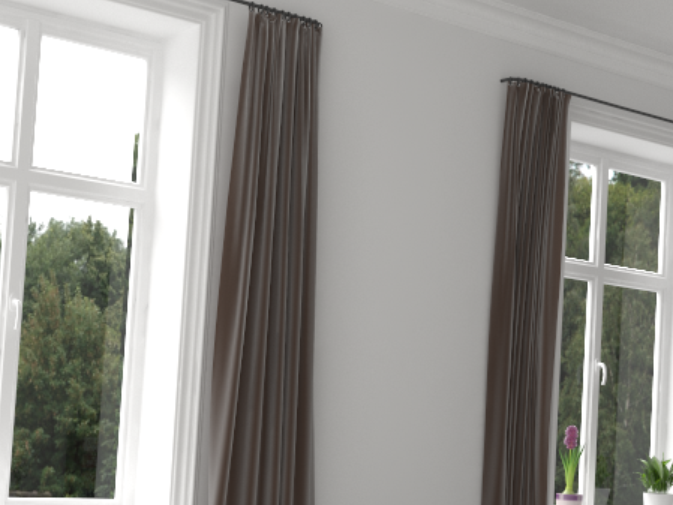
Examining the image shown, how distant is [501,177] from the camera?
6039mm

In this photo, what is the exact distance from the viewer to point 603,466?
686 centimetres

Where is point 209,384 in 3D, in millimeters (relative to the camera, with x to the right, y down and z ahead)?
(-491, 510, 5123)

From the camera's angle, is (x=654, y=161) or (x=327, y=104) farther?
(x=654, y=161)

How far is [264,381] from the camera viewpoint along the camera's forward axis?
16.9 ft

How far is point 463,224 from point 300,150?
998 mm

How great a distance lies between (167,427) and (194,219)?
0.81m

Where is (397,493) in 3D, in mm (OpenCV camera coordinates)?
(262, 1030, 5615)

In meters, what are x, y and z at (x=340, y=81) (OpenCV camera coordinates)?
(0.02, -0.71, 5.60)

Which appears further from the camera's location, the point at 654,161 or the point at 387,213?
the point at 654,161

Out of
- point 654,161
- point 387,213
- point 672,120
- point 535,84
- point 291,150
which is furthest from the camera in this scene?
point 654,161

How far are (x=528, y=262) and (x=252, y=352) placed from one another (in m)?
1.59

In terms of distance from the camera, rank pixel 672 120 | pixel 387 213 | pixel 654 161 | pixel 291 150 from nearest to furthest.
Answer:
pixel 291 150 → pixel 387 213 → pixel 672 120 → pixel 654 161

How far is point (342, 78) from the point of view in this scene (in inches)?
221

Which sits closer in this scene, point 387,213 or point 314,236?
point 314,236

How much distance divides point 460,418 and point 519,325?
0.52 metres

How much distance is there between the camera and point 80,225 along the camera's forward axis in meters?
5.25

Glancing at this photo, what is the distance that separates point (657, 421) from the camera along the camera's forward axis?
710 centimetres

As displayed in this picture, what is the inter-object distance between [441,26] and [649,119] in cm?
139

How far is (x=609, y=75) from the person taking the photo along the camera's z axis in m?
6.56

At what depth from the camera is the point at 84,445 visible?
5185 millimetres

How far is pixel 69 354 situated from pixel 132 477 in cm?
55

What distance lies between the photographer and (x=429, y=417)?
5.75 m
